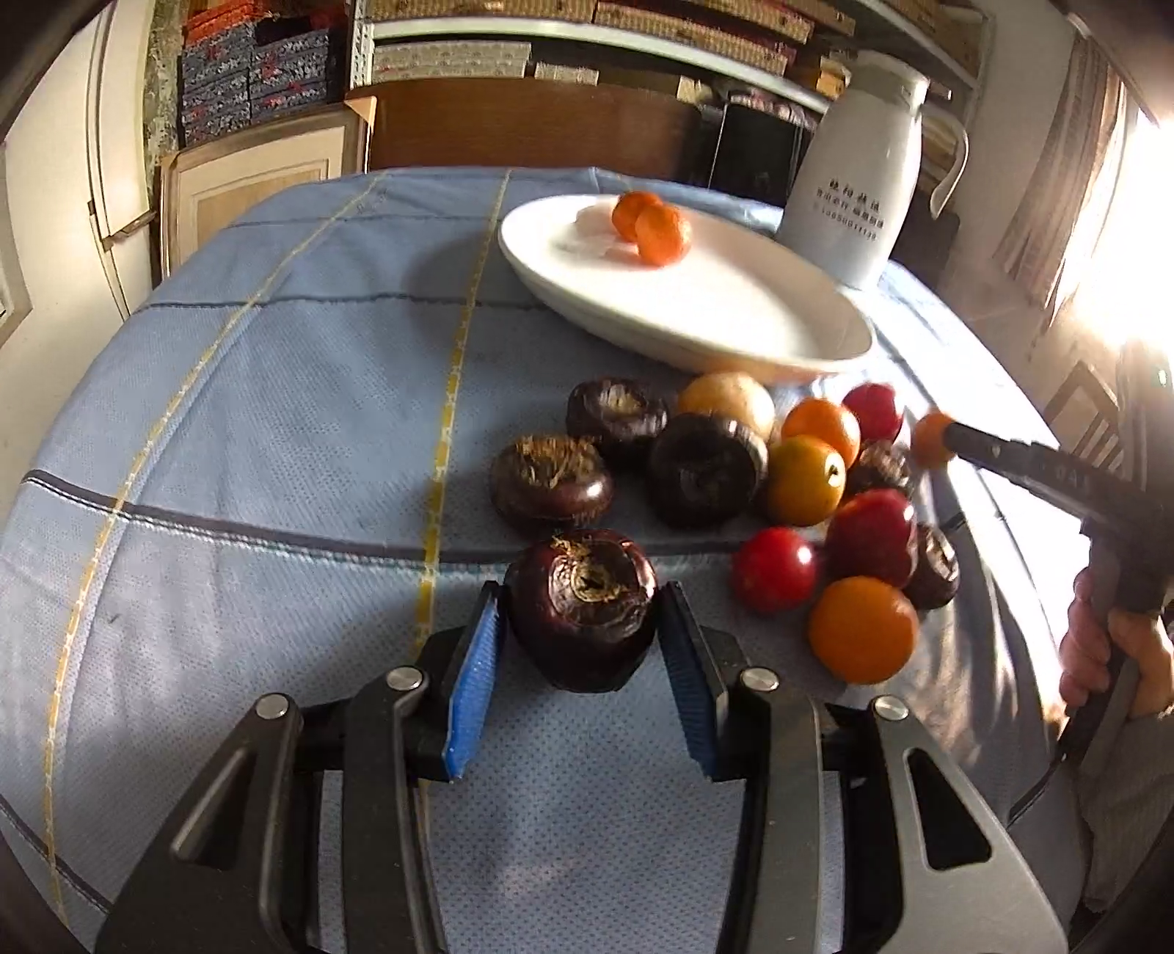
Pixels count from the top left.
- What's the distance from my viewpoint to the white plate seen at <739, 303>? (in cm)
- It's 29.3 cm away.
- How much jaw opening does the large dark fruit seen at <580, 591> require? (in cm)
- 3.6 cm or so.
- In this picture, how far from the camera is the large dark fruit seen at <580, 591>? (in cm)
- It's about 11.3 cm away.
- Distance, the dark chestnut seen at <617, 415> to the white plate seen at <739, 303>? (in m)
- They're about 0.192 m apart.
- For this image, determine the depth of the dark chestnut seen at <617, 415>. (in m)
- Approximately 0.167 m.
